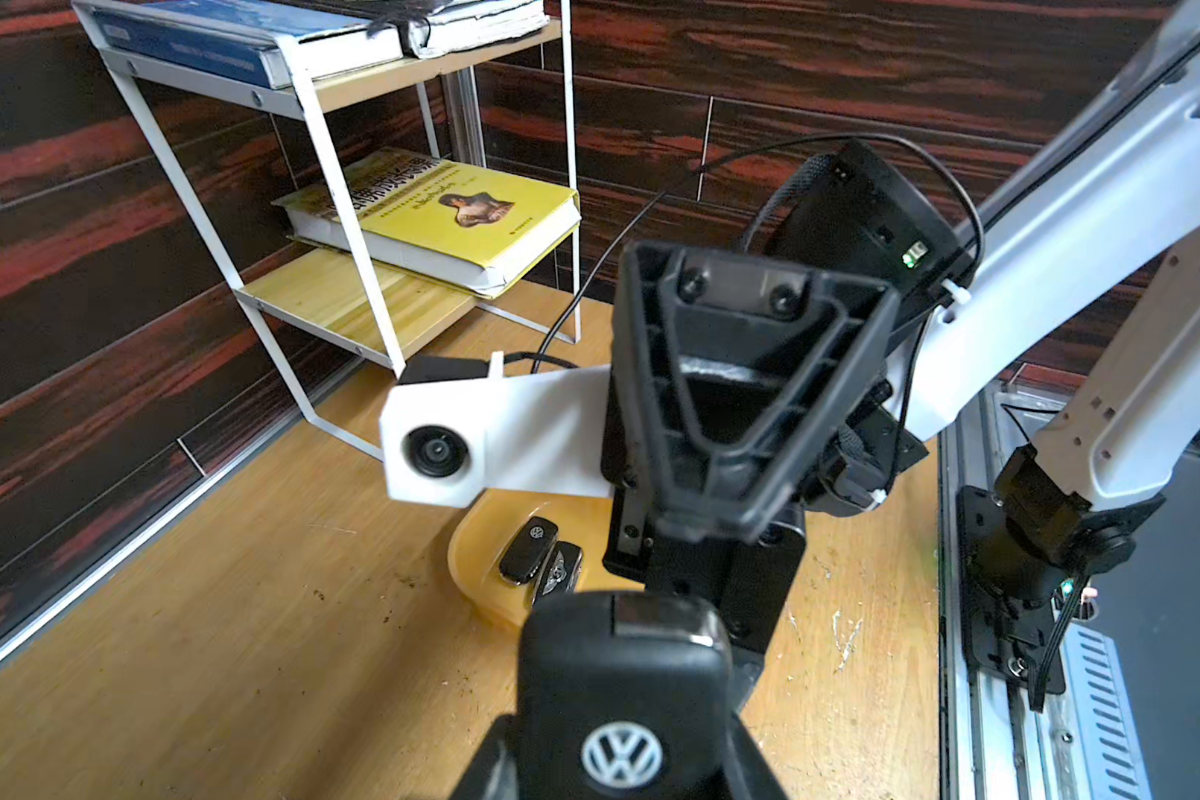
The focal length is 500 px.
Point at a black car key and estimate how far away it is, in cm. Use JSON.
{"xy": [531, 544], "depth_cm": 45.9}
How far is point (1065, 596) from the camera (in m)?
0.419
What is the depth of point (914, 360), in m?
0.211
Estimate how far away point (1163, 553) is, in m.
0.493
